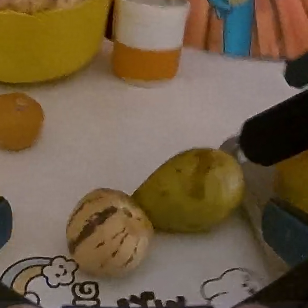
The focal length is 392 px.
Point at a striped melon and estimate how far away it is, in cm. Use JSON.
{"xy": [109, 233], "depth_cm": 18.6}
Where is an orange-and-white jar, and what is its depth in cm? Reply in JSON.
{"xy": [150, 38], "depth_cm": 41.0}
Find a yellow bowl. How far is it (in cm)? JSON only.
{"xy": [28, 43], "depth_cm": 35.2}
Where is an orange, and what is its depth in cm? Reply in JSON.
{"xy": [14, 121], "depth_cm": 29.1}
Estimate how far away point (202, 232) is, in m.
0.242
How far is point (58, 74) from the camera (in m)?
0.401
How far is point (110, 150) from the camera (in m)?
0.319
